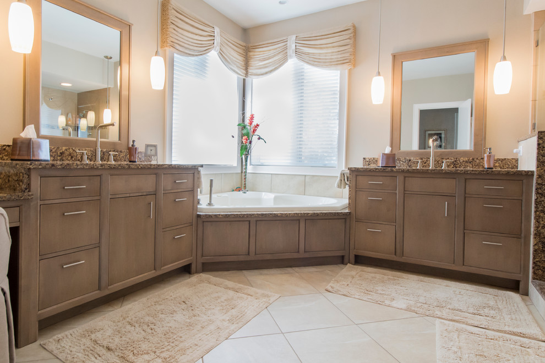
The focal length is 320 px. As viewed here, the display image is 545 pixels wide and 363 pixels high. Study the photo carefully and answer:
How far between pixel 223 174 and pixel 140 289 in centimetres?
175

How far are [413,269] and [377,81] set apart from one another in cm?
178

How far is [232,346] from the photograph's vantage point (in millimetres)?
1605

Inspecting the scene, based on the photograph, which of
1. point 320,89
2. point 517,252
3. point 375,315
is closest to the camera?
point 375,315

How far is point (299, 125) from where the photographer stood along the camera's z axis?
3.86 m

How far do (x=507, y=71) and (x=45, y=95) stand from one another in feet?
11.2

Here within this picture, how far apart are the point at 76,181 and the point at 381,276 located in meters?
2.30

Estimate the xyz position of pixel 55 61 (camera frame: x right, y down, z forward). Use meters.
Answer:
(-1.46, -0.81, 2.19)

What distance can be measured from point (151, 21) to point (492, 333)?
3.35 metres

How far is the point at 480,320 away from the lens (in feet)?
6.27

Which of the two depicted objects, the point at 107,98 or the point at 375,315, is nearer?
the point at 375,315

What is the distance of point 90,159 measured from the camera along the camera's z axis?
239 cm

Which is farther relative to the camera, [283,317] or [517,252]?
[517,252]

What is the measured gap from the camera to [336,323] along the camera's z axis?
6.15ft

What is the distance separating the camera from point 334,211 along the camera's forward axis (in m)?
2.95

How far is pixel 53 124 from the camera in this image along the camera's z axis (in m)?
2.19

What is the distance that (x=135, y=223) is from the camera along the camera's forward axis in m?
2.15

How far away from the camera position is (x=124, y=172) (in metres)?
2.06

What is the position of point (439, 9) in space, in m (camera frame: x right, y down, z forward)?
(1.58, -1.63, 3.07)

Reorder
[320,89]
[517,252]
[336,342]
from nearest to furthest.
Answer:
[336,342] < [517,252] < [320,89]

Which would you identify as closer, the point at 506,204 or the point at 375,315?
the point at 375,315

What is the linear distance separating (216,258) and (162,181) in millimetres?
805

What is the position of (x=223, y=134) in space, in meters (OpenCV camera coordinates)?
(-0.57, -0.55, 3.80)
